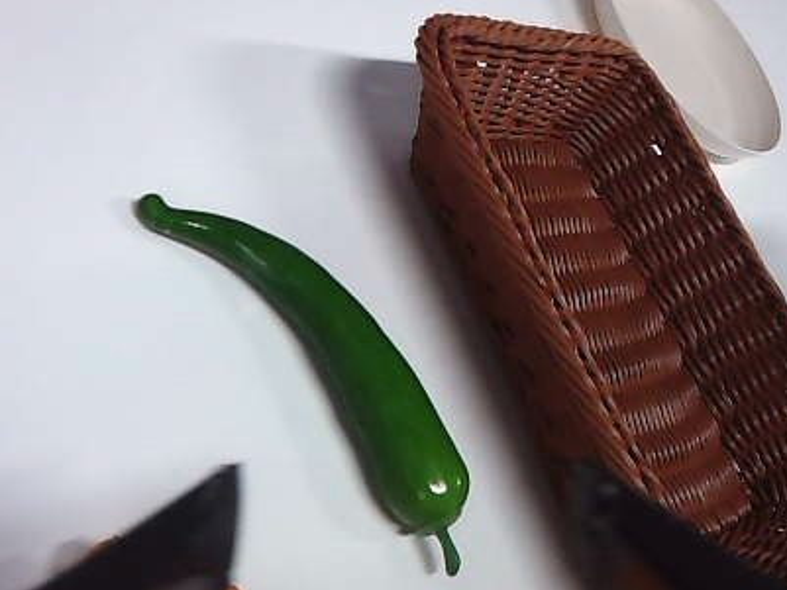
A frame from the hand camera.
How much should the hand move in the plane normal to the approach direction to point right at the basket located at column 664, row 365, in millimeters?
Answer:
right by 134 millimeters, down by 119 millimeters
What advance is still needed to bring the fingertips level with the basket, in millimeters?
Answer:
325 millimeters
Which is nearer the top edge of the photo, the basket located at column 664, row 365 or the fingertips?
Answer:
the basket located at column 664, row 365
